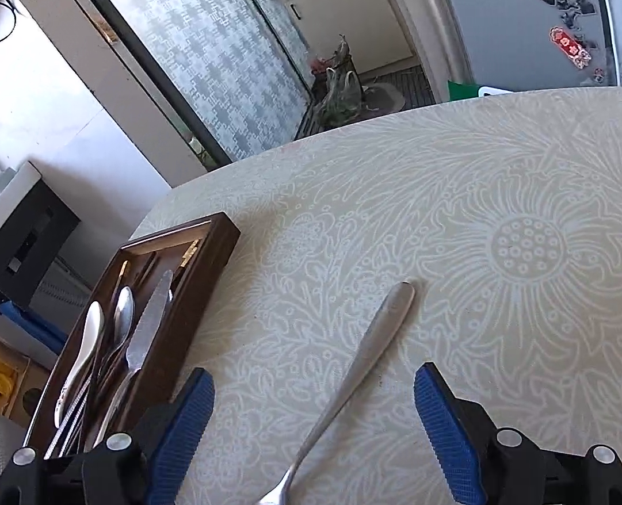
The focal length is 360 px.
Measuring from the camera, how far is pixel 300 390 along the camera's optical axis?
0.180m

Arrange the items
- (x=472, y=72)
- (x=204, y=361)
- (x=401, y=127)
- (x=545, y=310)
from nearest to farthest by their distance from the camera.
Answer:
(x=545, y=310) < (x=204, y=361) < (x=401, y=127) < (x=472, y=72)

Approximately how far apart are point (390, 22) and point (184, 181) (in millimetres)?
1594

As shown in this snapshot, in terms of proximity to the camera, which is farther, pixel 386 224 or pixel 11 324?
pixel 11 324

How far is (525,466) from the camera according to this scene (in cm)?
5.8

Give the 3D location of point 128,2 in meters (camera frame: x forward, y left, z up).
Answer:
(0.696, 0.502, 0.703)

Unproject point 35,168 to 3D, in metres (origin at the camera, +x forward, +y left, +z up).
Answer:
(0.744, 0.767, 0.251)

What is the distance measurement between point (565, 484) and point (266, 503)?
14.0 centimetres

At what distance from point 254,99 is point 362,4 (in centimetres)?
100.2

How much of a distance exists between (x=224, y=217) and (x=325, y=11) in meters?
1.897

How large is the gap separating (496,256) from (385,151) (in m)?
0.154

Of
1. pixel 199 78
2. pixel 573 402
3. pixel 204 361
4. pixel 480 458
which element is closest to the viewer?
pixel 480 458

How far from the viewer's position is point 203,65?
0.978 meters

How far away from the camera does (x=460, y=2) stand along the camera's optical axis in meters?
0.532

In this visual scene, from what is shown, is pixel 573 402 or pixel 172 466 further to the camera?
pixel 573 402

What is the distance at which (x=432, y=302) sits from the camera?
179 mm

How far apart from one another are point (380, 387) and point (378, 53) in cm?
208.2

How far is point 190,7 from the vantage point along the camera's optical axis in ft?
3.082

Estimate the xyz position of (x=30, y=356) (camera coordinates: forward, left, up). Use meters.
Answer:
(0.927, 1.011, -0.353)

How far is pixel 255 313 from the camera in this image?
9.33 inches

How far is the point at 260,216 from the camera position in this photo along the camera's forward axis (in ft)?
1.046

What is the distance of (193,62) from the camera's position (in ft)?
3.054

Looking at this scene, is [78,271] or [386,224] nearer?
[386,224]
